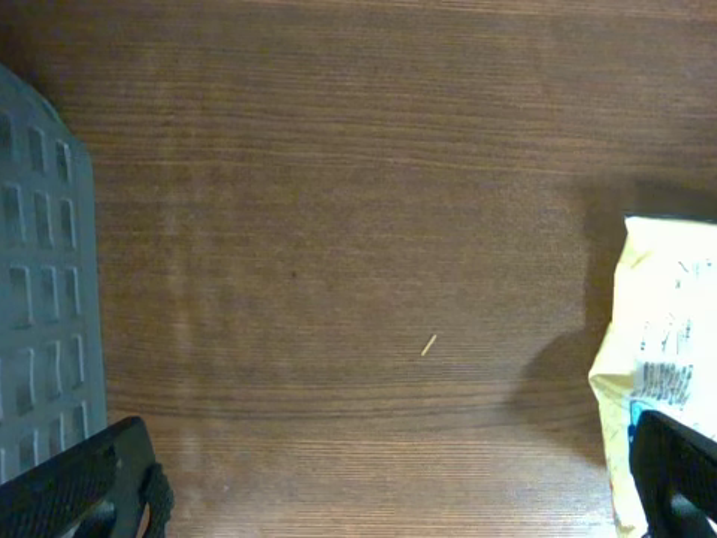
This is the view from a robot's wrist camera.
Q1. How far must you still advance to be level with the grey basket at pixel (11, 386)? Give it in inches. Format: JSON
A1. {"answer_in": 3.5}

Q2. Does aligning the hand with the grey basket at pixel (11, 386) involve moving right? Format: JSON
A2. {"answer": false}

